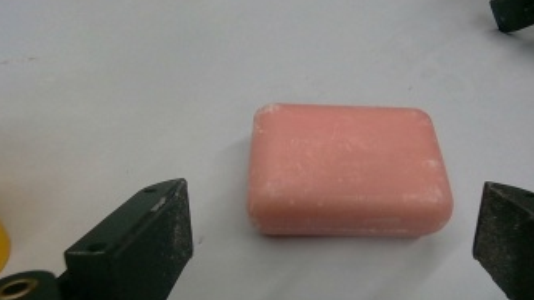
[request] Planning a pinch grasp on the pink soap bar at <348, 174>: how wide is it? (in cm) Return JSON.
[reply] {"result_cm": 7.3}
